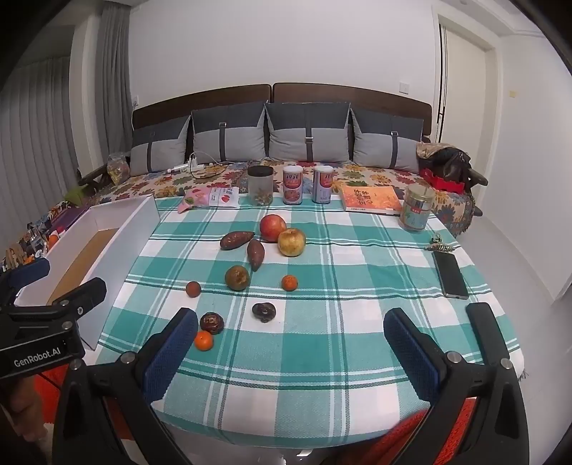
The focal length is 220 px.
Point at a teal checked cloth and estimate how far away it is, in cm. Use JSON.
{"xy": [316, 376], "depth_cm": 28.4}
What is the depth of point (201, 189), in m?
0.737
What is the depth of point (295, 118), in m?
1.294
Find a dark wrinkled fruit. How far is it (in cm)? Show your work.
Position in the image: (265, 312)
Edge pixels: (253, 314), (275, 310)
Size in pixels = sqrt((275 - 253)^2 + (314 - 310)^2) = 22 px
Real size: about 3.8 cm
Depth = focal length * real size / size in pixels = 220 * 3.8 / 22 = 38.0 cm
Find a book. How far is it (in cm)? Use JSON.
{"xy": [382, 200], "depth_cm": 69.9}
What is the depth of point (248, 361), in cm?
30.5
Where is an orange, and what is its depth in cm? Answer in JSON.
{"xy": [203, 341], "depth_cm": 30.8}
